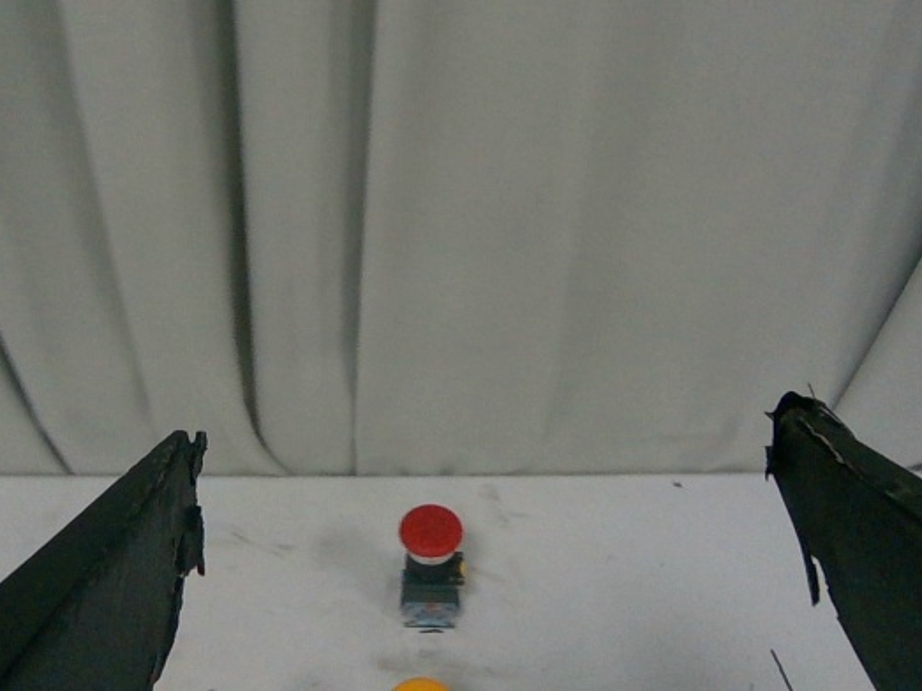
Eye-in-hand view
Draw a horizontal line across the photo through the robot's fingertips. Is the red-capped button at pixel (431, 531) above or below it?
Below.
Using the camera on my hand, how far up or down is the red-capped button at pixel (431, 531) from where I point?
Down 26.8 centimeters.
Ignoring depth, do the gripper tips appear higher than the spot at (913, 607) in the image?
Yes.
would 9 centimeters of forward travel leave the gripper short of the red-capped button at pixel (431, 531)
Yes.
